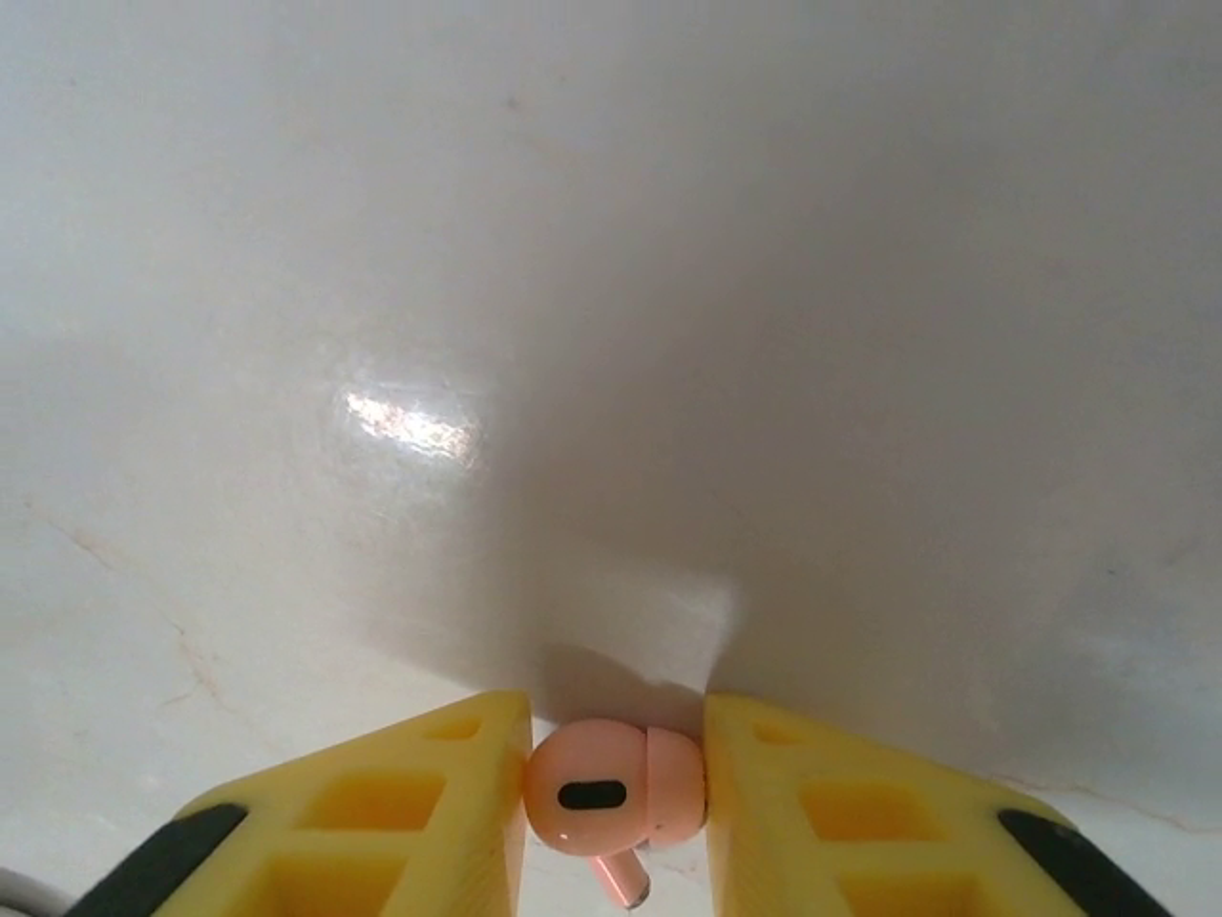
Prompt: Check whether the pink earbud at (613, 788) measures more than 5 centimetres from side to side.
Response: No

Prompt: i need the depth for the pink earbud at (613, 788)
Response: About 85 millimetres

